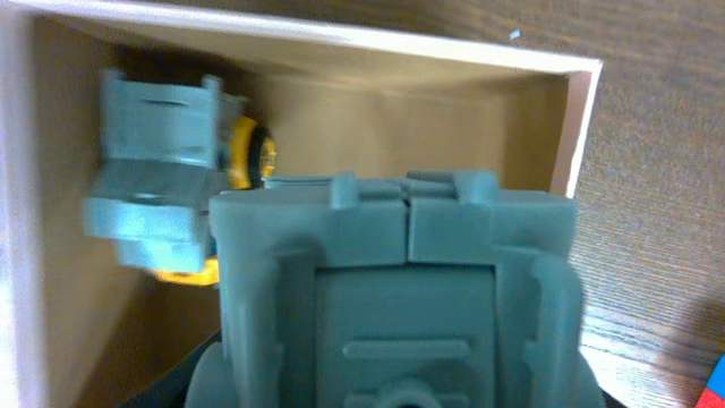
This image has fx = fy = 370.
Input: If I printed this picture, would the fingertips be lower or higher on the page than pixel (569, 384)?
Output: Higher.
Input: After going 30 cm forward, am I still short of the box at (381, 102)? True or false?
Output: False.
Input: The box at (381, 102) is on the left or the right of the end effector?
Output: right
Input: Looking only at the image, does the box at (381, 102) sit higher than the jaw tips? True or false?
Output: True.
